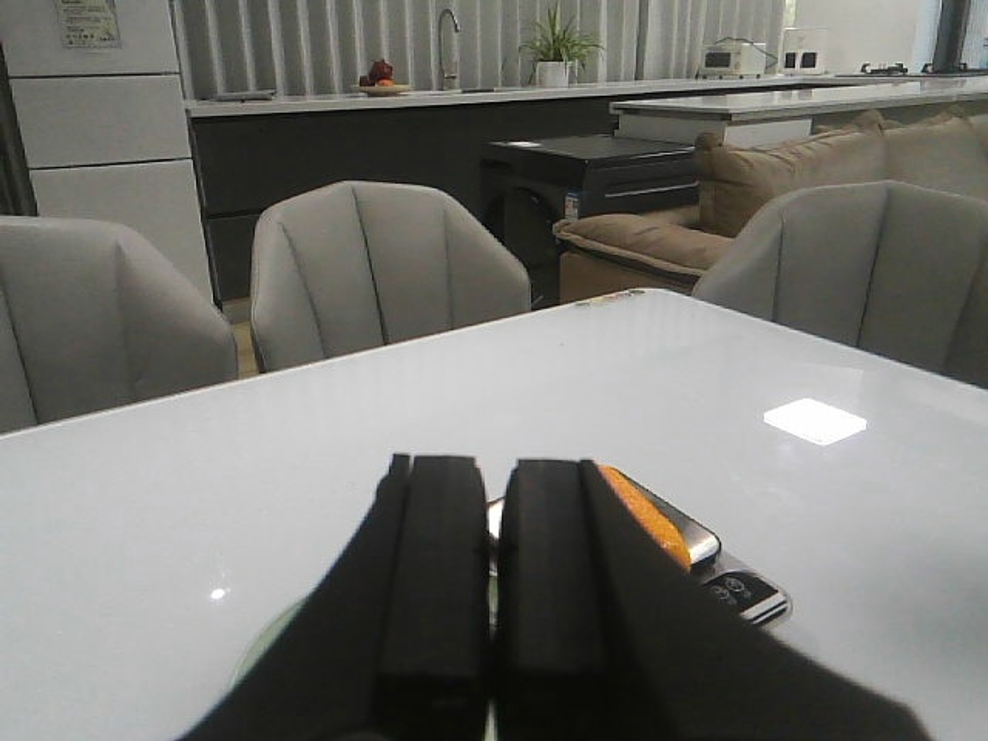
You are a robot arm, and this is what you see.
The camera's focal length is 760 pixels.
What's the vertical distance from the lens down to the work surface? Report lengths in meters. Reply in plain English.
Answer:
The camera is 0.359 m above the work surface.
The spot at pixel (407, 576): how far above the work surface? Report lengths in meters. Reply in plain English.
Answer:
Relative to the work surface, the height of the spot at pixel (407, 576) is 0.304 m.
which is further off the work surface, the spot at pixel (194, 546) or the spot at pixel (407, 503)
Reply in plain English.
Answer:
The one that's higher is the spot at pixel (407, 503).
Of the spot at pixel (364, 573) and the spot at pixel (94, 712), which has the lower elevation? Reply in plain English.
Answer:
The one that's lower is the spot at pixel (94, 712).
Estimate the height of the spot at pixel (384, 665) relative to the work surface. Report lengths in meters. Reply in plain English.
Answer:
The spot at pixel (384, 665) is 0.305 m above the work surface.
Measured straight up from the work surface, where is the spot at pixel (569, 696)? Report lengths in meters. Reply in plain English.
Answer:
The spot at pixel (569, 696) is 0.297 m above the work surface.
